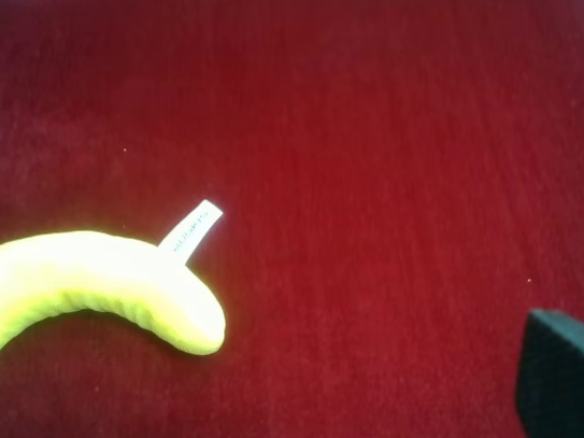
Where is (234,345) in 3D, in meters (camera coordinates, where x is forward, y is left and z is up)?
(0.379, 0.033, -0.073)

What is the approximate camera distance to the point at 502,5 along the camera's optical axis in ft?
1.724

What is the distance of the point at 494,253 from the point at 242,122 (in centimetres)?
19.6

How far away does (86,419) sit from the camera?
360 mm

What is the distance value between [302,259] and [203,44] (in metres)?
0.210

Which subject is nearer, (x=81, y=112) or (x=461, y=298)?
(x=461, y=298)

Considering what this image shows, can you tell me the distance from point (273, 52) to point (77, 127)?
0.156m

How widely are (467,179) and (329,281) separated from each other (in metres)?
0.118

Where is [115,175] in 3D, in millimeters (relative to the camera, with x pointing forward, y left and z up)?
(453, 120, 29)

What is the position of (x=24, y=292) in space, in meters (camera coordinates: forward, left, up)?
(0.360, 0.144, -0.040)

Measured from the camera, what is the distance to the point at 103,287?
1.167 feet

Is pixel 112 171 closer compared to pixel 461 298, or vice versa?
pixel 461 298

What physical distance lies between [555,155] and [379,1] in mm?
195

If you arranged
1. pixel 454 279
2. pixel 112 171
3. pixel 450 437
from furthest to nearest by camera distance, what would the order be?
pixel 112 171, pixel 454 279, pixel 450 437

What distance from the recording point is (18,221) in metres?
0.437

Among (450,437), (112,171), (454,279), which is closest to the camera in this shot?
(450,437)

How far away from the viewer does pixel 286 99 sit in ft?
1.587

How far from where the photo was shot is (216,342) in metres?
0.361

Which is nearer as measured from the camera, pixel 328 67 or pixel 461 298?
pixel 461 298

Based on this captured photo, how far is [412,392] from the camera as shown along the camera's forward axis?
35.8cm

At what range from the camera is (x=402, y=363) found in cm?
36.7

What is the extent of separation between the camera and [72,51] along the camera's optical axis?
20.64 inches

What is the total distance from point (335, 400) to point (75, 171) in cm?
23.7
